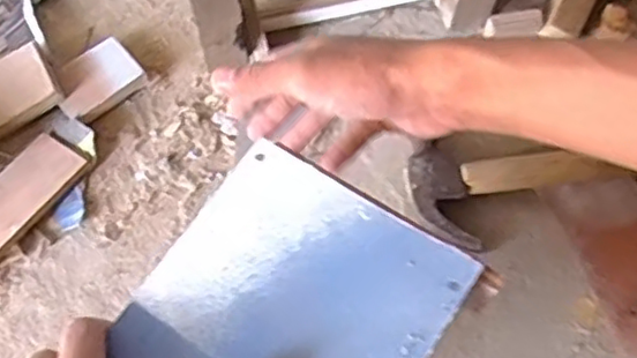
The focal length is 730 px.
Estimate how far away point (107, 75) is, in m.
0.666
